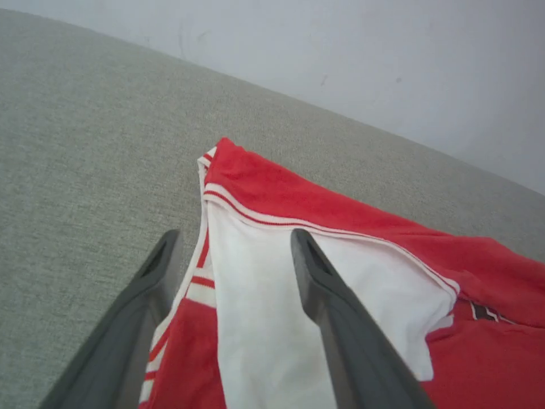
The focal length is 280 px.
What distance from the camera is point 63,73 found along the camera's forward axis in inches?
9.42

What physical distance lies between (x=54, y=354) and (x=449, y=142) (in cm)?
71.5

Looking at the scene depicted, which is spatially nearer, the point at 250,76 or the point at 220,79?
the point at 220,79

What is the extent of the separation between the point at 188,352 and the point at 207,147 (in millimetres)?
157

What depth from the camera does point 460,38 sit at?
0.468 meters

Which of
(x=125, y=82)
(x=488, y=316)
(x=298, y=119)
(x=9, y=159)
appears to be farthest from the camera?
(x=298, y=119)

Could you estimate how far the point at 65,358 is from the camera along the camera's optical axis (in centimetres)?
12.0

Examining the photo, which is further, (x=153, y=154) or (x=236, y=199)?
(x=153, y=154)

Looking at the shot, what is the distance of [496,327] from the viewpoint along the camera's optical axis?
0.717ft

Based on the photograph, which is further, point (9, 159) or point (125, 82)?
point (125, 82)

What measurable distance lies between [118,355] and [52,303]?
0.339 feet

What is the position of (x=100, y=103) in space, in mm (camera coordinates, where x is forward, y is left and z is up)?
(226, 147, 87)

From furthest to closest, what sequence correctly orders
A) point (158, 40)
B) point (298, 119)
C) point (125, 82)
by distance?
point (158, 40) → point (298, 119) → point (125, 82)

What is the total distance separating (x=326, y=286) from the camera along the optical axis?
79mm

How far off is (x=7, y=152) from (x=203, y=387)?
0.188 metres

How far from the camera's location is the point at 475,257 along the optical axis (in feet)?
0.793

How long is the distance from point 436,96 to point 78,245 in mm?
615

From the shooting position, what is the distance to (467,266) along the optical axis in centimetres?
24.0

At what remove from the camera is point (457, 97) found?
54.3cm

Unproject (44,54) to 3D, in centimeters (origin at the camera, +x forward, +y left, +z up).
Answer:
(25.3, 22.8, 15.1)

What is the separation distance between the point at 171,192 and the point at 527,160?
78.0cm

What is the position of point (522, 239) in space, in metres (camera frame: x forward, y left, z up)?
(0.333, -0.281, -0.039)

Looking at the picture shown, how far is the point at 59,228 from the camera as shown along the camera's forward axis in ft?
0.488
